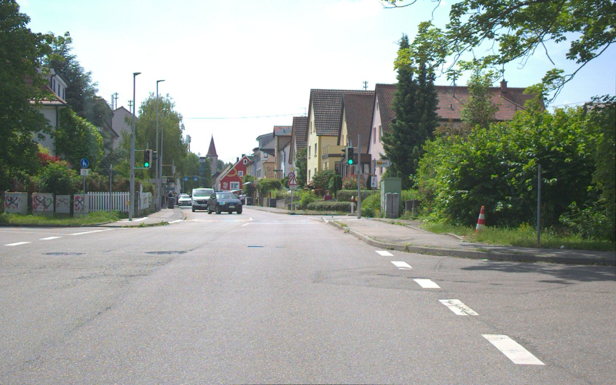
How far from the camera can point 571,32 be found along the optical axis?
25.3m

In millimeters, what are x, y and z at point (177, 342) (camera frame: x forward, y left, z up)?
(9989, 1166, -1391)

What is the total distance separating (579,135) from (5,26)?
82.9 feet

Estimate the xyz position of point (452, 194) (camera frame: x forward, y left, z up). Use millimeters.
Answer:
(31646, -4231, -172)

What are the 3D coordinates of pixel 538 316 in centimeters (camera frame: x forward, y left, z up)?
(1238, -262, -143)

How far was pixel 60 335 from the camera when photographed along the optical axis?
10.4 m

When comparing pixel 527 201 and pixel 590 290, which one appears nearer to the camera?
pixel 590 290

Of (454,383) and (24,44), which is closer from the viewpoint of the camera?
(454,383)

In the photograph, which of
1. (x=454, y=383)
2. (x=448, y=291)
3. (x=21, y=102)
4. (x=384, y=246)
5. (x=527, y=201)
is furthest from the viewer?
(x=21, y=102)

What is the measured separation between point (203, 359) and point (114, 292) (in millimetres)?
5260

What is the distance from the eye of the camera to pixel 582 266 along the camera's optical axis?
19.2m

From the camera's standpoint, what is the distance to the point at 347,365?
8964 millimetres

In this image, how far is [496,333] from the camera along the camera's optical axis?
36.1ft

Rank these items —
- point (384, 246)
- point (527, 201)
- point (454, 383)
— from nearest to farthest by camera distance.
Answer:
point (454, 383) < point (384, 246) < point (527, 201)

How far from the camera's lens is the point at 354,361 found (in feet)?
30.1

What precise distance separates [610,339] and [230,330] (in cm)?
373

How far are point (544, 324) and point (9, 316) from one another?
18.9 ft

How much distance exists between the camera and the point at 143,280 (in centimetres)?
1576

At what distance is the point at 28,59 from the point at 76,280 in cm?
2963

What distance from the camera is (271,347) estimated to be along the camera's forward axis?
32.4 ft

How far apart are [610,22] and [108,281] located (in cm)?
1334

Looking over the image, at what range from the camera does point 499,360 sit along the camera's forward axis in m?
9.42

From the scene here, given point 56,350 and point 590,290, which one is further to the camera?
point 590,290
